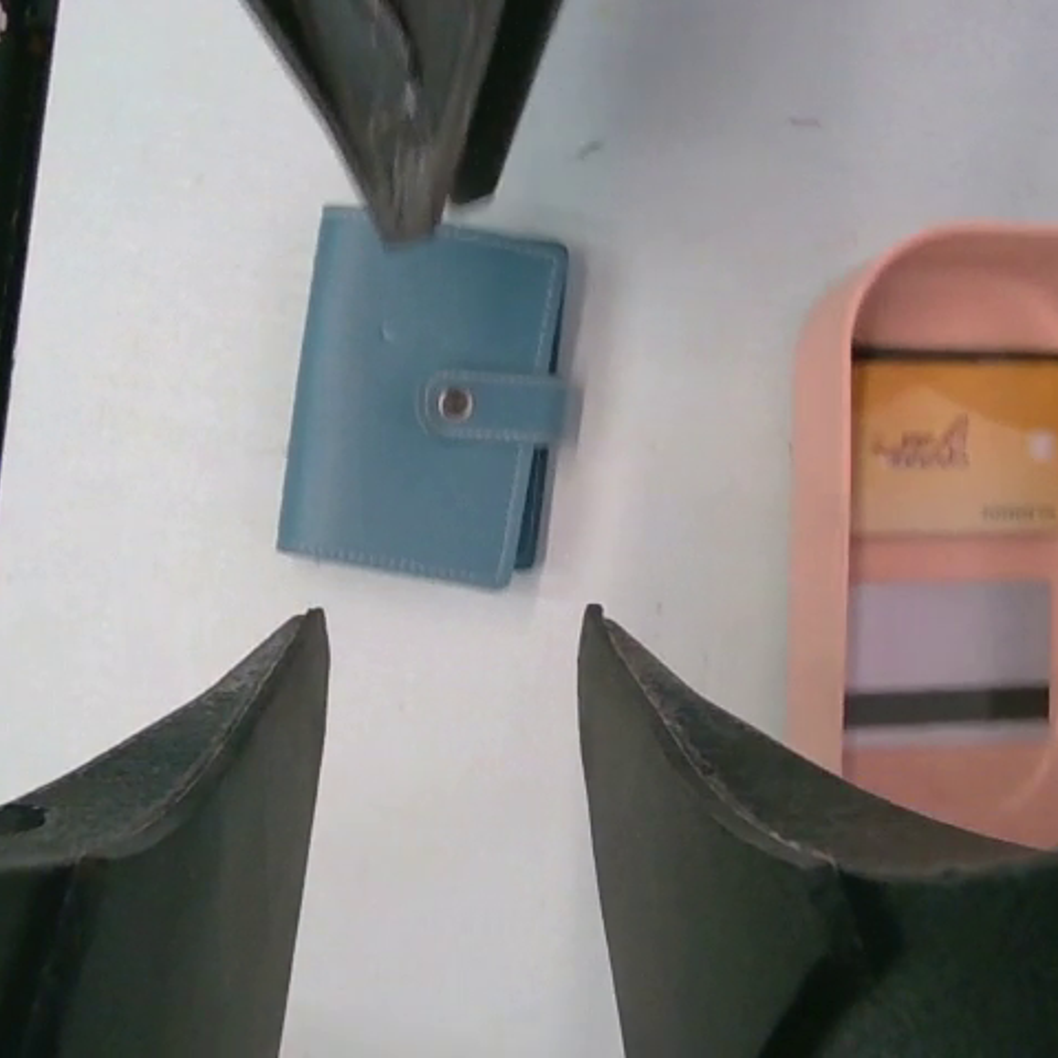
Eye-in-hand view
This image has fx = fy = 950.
If you stood facing the lens, would the wallet at (428,417) be on your right compared to the orange-yellow card at (962,417)? Return JSON.

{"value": "yes"}

Would nudging the camera rightward bring the orange-yellow card at (962,417) closer to the middle of the view? Return JSON.

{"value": "yes"}

